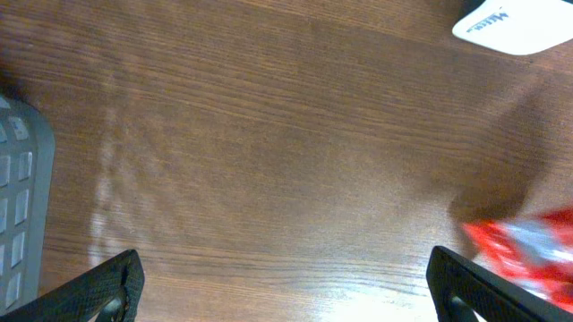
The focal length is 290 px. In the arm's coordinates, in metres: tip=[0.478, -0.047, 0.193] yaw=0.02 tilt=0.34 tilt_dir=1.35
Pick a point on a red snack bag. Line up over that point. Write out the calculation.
Red snack bag: pixel (525, 245)
Going straight down, the gripper lands at: (269, 169)
Offset right in the image ≈ 0.278 m
Offset up in the image ≈ -0.083 m
Image right, in the arm's axes = (cos(yaw), sin(yaw)) = (cos(0.02), sin(0.02)) = (1.000, 0.020)
Image up, in the arm's axes = (-sin(yaw), cos(yaw)) = (-0.020, 1.000)
Move = offset right × image right + offset up × image up = 0.278 × (1.000, 0.020) + (-0.083) × (-0.020, 1.000) = (0.280, -0.077) m
New position = tip + move = (0.478, -0.047) + (0.280, -0.077) = (0.758, -0.124) m
Length of the move = √(0.280² + (-0.077)²) = 0.290 m
Lined up already (within 0.02 m)? 0.290 ≥ 0.02, so no
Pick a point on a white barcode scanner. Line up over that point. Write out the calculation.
White barcode scanner: pixel (517, 27)
Going straight down, the gripper lands at: (269, 169)
Offset right in the image ≈ 0.211 m
Offset up in the image ≈ 0.131 m
Image right, in the arm's axes = (cos(yaw), sin(yaw)) = (cos(0.02), sin(0.02)) = (1.000, 0.020)
Image up, in the arm's axes = (-sin(yaw), cos(yaw)) = (-0.020, 1.000)
Move = offset right × image right + offset up × image up = 0.211 × (1.000, 0.020) + 0.131 × (-0.020, 1.000) = (0.208, 0.135) m
New position = tip + move = (0.478, -0.047) + (0.208, 0.135) = (0.686, 0.088) m
Length of the move = √(0.208² + 0.135²) = 0.248 m
Lined up already (within 0.02 m)? 0.248 ≥ 0.02, so no
